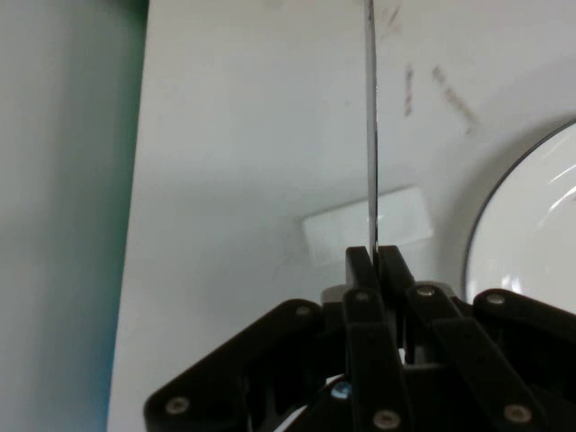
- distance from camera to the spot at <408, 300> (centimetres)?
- Estimated at 14.8 cm.
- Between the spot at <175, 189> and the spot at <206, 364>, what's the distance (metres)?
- Close to 0.268 m.
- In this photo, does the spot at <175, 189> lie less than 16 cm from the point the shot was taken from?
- No
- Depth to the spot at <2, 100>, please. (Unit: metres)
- I'd estimate 0.375 m.
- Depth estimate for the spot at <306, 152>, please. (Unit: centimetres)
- I'd estimate 35.3 cm.
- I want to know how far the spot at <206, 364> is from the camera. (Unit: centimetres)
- About 12.1 cm from the camera.
